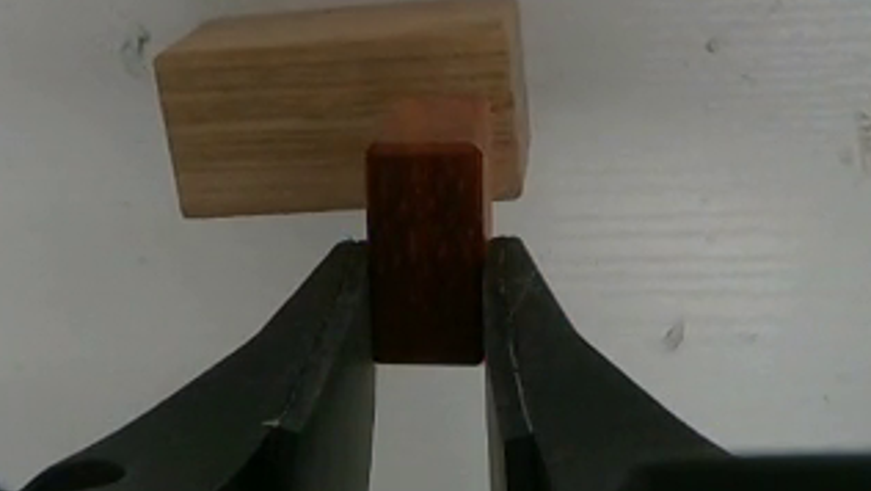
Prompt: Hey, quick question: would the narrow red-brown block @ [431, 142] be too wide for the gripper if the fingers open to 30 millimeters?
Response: no

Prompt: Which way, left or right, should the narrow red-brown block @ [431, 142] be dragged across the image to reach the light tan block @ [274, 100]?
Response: left

